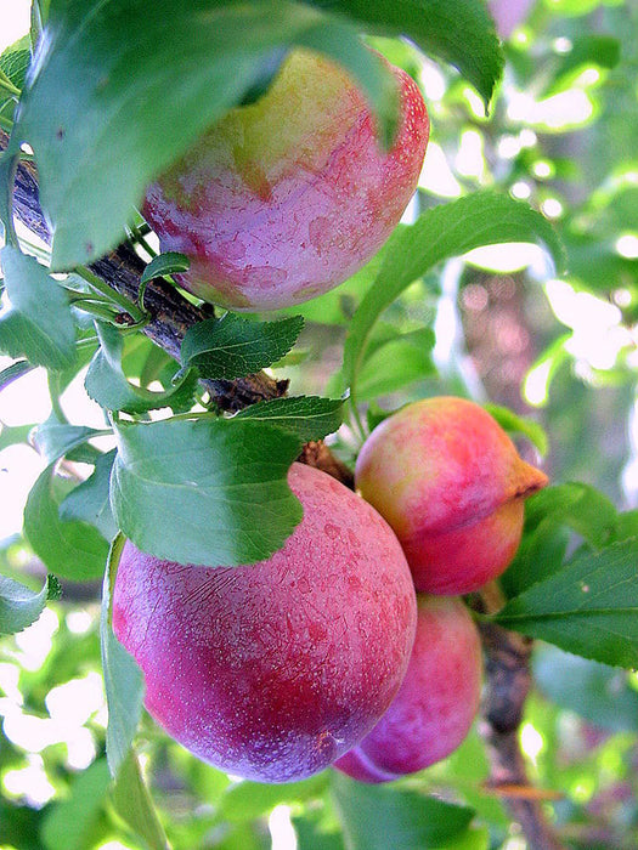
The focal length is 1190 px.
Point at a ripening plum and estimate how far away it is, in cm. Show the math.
Pixel: (276, 639)
Edges: (150, 709), (405, 566)
Size in the image = √((405 − 150)² + (709 − 566)²) = 292 px
Real size ≈ 5.0 cm
Depth = focal length × real size / size in the image = 1190 × 5.0 / 292 = 20.4 cm
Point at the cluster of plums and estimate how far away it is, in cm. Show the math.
Pixel: (350, 555)
Edges: (301, 51), (338, 768)
Size in the image = √((338 − 301)² + (768 − 51)²) = 718 px
Real size ≈ 12.2 cm
Depth = focal length × real size / size in the image = 1190 × 12.2 / 718 = 20.2 cm
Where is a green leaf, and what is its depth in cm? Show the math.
Pixel: (117, 673)
Edges: (114, 539), (117, 775)
Size in the image = √((117 − 114)² + (775 − 539)²) = 236 px
Real size ≈ 3.6 cm
Depth = focal length × real size / size in the image = 1190 × 3.6 / 236 = 18.2 cm
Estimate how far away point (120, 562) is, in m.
0.21
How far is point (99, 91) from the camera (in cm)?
16.0
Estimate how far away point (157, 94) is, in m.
0.15
